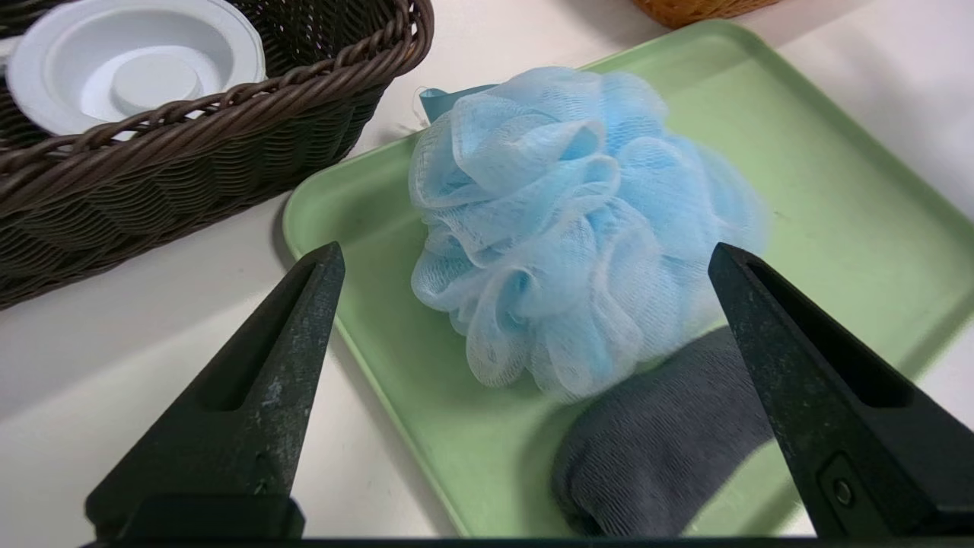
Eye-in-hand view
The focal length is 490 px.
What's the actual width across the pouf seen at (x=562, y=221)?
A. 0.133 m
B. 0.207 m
A.
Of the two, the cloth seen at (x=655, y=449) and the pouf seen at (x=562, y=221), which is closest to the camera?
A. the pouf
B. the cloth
A.
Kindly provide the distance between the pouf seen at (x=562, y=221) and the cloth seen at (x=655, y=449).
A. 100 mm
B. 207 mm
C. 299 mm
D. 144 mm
A.
